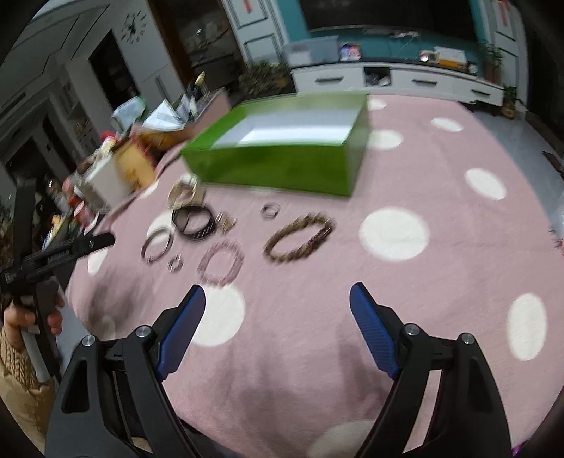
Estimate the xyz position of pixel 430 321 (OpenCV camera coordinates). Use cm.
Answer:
(12.3, 7.6, 13.3)

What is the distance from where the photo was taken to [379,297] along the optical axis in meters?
0.163

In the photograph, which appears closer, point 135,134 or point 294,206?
point 294,206

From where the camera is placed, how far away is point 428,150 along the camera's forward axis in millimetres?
271

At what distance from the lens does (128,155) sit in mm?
393

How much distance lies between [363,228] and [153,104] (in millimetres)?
3382

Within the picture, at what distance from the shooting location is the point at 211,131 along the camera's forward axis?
1.226 feet

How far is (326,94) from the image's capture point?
1.100 ft

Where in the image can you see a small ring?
[270, 211]

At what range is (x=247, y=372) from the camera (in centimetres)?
14.9

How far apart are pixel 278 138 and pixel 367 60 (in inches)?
66.42

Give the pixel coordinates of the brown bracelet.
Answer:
[279,247]

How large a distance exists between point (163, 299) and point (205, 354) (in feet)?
0.304

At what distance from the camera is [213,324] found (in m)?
0.187

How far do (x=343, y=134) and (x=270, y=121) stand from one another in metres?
0.171

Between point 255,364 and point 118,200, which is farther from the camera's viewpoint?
point 118,200

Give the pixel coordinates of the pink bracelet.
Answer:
(206, 268)

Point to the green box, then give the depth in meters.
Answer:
[282,166], 0.254 meters

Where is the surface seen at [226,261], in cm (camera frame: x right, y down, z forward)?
(-5.9, 3.7, 23.6)

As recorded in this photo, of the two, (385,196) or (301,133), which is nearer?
(385,196)

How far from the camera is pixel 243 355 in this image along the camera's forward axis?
161 mm
